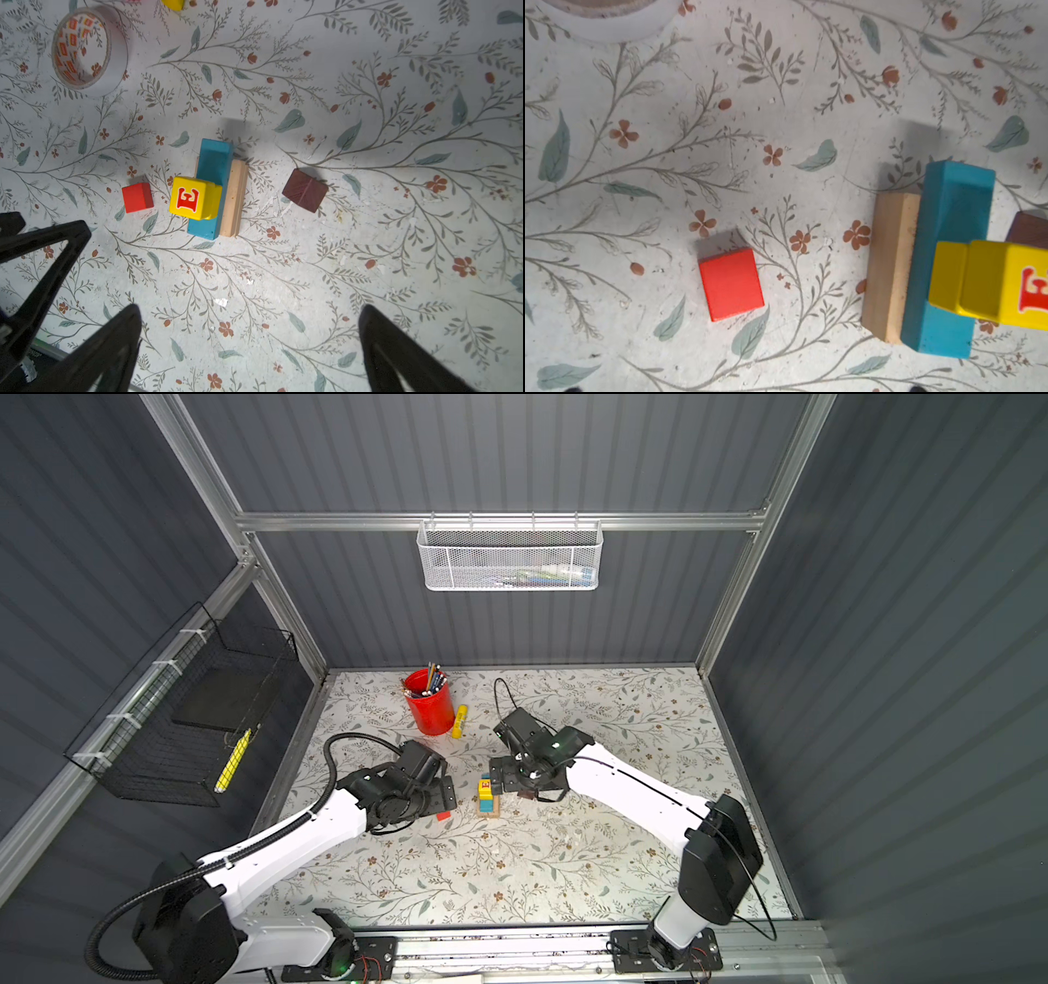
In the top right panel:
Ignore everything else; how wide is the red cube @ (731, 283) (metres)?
About 0.029 metres across.
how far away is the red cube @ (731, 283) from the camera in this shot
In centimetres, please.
Around 18.2 centimetres.
